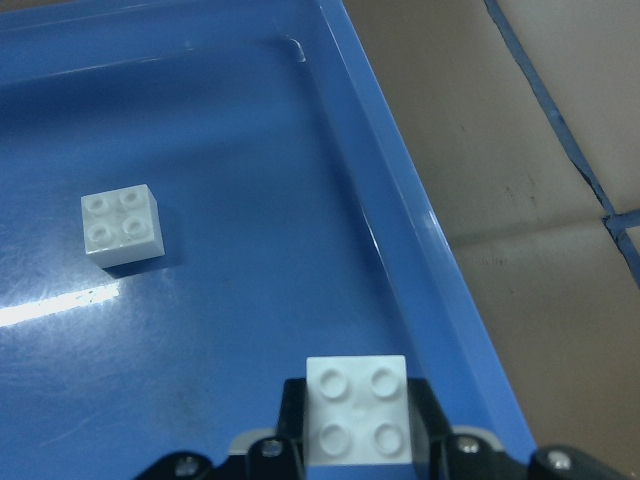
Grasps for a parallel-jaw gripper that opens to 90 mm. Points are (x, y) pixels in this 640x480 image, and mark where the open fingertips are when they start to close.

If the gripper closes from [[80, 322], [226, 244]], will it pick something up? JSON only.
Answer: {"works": false, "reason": "misses"}

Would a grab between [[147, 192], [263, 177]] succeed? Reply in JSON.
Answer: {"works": false, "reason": "finger_hits_object"}

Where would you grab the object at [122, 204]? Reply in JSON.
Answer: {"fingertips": [[71, 245], [183, 221]]}

